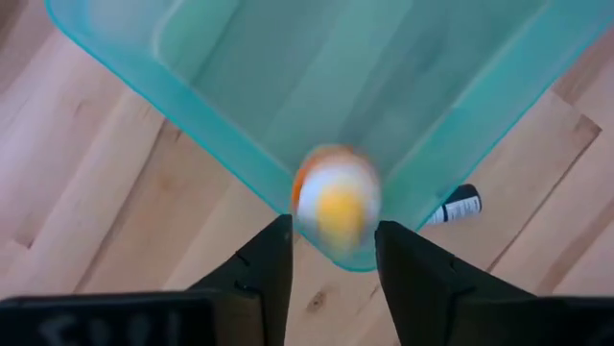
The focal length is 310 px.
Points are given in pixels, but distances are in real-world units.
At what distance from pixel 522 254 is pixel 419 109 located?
0.120 metres

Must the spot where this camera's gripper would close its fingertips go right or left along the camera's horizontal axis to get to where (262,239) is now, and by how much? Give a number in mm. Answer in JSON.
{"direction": "left", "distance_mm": 23}

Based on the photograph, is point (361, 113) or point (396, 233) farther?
point (361, 113)

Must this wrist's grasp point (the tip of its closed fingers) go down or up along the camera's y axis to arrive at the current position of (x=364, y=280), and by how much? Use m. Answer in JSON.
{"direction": "down", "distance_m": 0.049}

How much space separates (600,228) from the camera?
0.204 meters

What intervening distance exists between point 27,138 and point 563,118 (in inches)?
13.59

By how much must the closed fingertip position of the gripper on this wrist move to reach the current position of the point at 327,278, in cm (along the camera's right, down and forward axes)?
(0.2, 4.8, 10.0)

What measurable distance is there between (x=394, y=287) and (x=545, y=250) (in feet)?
0.587

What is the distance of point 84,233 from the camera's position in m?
0.206

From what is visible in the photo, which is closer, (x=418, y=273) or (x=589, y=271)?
(x=418, y=273)

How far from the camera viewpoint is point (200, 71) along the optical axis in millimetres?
194

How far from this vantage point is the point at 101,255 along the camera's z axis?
208mm

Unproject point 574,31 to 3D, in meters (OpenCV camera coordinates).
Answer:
(0.163, -0.091, 0.190)

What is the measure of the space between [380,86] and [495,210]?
112 millimetres

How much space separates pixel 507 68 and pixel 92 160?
27.2 cm

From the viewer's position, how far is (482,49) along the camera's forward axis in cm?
19.1

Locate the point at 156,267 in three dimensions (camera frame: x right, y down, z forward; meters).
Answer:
(-0.103, 0.060, 0.209)

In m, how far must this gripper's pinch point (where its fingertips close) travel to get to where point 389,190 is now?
0.103

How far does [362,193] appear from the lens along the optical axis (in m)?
0.102

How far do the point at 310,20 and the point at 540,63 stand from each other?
0.146 metres

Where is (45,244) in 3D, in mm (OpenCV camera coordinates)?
(-178, 45, 207)

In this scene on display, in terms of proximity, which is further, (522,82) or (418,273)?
(522,82)

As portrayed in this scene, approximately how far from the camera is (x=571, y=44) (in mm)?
191

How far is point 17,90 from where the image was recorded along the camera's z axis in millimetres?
196

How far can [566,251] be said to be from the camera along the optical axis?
8.12 inches
